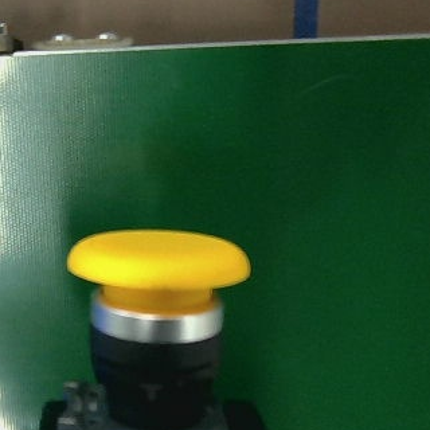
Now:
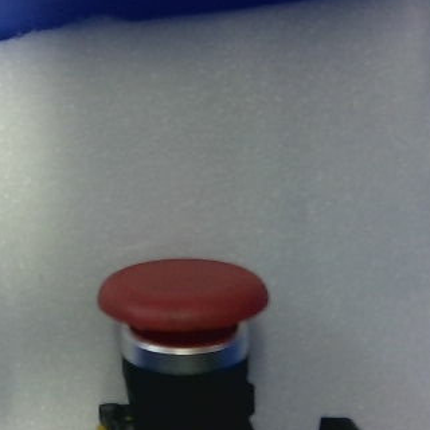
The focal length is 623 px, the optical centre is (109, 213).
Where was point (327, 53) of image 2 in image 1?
out of view
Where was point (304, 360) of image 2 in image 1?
out of view
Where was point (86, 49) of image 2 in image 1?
out of view
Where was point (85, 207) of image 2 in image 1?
out of view
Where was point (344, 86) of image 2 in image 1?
out of view
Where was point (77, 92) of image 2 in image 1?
out of view
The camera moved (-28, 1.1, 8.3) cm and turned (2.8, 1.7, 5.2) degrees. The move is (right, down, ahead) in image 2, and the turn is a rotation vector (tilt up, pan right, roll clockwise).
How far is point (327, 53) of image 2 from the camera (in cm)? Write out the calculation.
Same point in image 1: out of view, so can't triangulate
Depth ≈ 15.5 cm
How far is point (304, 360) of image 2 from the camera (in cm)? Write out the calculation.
Same point in image 1: out of view, so can't triangulate
Depth ≈ 16.7 cm
